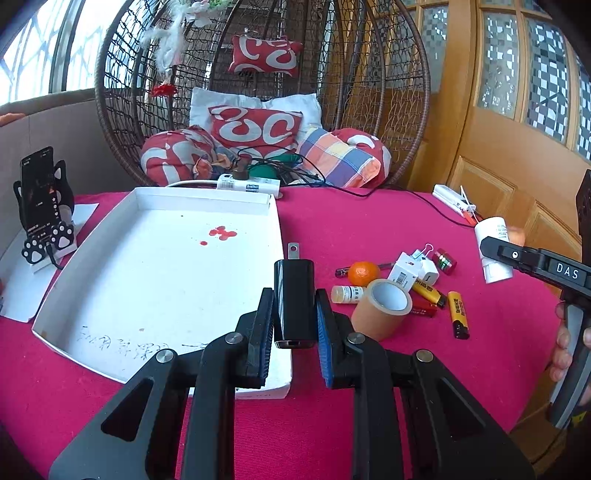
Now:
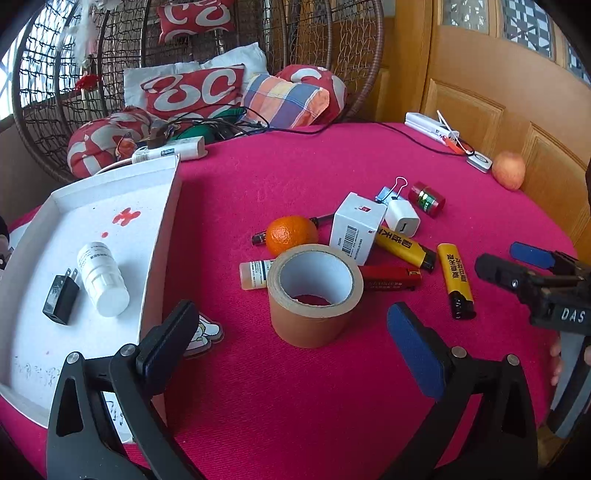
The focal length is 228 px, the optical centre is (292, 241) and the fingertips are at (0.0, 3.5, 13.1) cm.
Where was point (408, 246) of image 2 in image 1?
[430, 290]
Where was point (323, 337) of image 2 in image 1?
[386, 332]
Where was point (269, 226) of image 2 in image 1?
[353, 265]
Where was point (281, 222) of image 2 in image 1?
[362, 264]
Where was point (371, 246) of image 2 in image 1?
[411, 287]
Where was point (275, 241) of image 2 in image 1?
[359, 275]
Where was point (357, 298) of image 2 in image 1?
[409, 309]
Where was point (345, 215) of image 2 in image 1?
[400, 265]
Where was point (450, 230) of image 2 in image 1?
[458, 284]
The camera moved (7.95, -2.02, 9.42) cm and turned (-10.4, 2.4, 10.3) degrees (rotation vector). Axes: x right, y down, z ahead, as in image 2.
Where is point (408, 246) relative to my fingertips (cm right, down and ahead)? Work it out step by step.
In image 1: (430, 290)
Lens distortion: too large to triangulate
Depth by eye ≈ 18.3 cm
Right of the camera ≈ 10.3 cm
Down from the camera ≈ 0.5 cm
From the fingertips = (right, down, depth) − fingertips = (10.3, 0.5, 18.3) − (0.0, 3.5, 13.1) = (10.3, -3.0, 5.2) cm
If I closed now, would that point be between the fingertips? no
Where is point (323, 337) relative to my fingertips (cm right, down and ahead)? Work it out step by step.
In image 1: (386, 332)
Lens distortion: too large to triangulate
Depth by eye ≈ 12.3 cm
Right of the camera ≈ 1.8 cm
Down from the camera ≈ 5.6 cm
From the fingertips = (right, down, depth) − fingertips = (1.8, 5.6, 12.3) − (0.0, 3.5, 13.1) = (1.8, 2.1, -0.8) cm
If I closed now, would that point be between the fingertips? maybe
